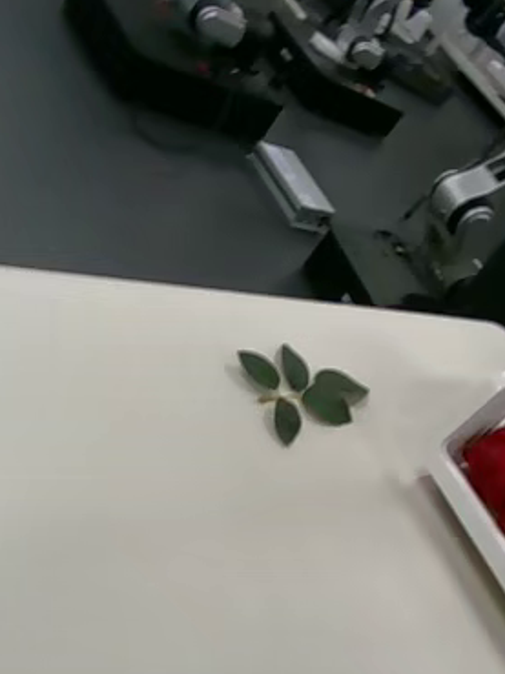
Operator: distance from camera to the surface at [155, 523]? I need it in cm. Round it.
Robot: 45
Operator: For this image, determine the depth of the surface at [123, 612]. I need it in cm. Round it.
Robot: 39
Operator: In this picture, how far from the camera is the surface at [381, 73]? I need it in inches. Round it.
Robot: 165
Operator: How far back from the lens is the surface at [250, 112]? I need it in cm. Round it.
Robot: 288
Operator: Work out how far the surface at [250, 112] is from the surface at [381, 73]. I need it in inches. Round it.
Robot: 64
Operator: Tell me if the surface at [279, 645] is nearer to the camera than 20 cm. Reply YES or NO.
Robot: NO
